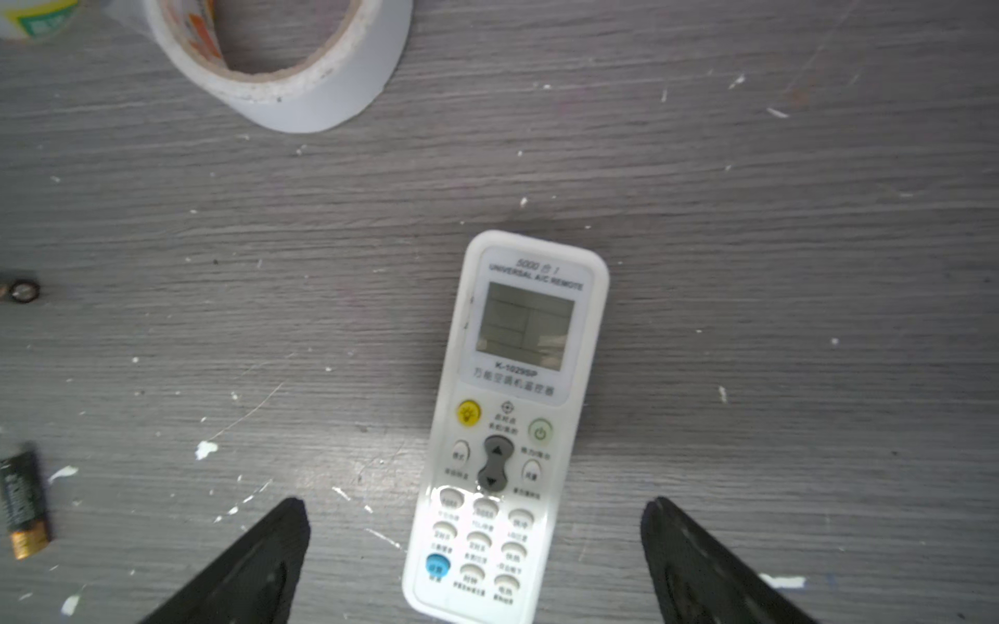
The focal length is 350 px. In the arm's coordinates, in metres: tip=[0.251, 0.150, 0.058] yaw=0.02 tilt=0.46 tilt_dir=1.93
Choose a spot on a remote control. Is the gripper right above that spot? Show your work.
Remote control: pixel (514, 432)
Spot straight below the gripper: (485, 470)
Offset right in the image ≈ 0.009 m
Offset up in the image ≈ 0.012 m
Image right, in the arm's axes = (cos(yaw), sin(yaw)) = (cos(0.02), sin(0.02)) = (1.000, 0.020)
Image up, in the arm's axes = (-sin(yaw), cos(yaw)) = (-0.020, 1.000)
Move = offset right × image right + offset up × image up = 0.009 × (1.000, 0.020) + 0.012 × (-0.020, 1.000) = (0.009, 0.012) m
New position = tip + move = (0.251, 0.150) + (0.009, 0.012) = (0.260, 0.162) m
Distance to move = √(0.009² + 0.012²) = 0.015 m
Lined up (within 0.02 m)? 0.015 < 0.02, so yes
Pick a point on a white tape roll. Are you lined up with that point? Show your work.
White tape roll: pixel (282, 77)
Spot straight below the gripper: (485, 470)
Offset right in the image ≈ -0.068 m
Offset up in the image ≈ 0.125 m
Image right, in the arm's axes = (cos(yaw), sin(yaw)) = (cos(0.02), sin(0.02)) = (1.000, 0.020)
Image up, in the arm's axes = (-sin(yaw), cos(yaw)) = (-0.020, 1.000)
Move = offset right × image right + offset up × image up = -0.068 × (1.000, 0.020) + 0.125 × (-0.020, 1.000) = (-0.071, 0.124) m
New position = tip + move = (0.251, 0.150) + (-0.071, 0.124) = (0.180, 0.274) m
Distance to move = √((-0.071)² + 0.124²) = 0.143 m
Lined up (within 0.02 m)? 0.143 ≥ 0.02, so no
